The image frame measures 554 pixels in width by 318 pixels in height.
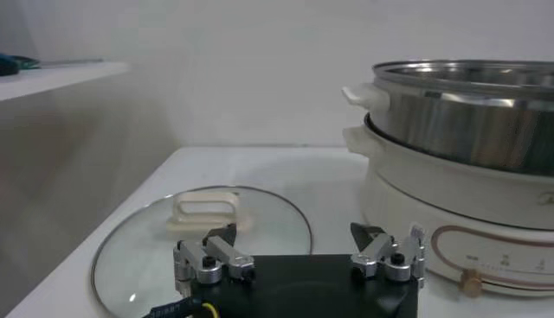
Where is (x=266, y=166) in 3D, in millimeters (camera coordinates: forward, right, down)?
(617, -29, 10)

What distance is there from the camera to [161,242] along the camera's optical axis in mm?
388

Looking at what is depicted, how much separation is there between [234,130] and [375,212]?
0.433 metres

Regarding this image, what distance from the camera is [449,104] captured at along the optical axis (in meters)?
0.254

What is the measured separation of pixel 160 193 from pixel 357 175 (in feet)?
1.240

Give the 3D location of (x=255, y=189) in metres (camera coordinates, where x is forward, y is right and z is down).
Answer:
(0.516, -0.043, 0.051)

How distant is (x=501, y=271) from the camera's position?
0.916 ft

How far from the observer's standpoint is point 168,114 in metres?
0.700

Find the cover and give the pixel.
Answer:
(199,235)

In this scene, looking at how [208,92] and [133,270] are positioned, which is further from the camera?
[208,92]

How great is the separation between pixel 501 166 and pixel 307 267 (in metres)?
0.205

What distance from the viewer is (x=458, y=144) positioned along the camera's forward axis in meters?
0.260

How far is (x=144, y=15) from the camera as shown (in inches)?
24.10

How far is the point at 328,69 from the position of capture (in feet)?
2.112

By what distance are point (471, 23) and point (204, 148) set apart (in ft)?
2.160

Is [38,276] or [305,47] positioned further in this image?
[38,276]

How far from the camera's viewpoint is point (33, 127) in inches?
28.60

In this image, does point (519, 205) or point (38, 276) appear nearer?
point (519, 205)
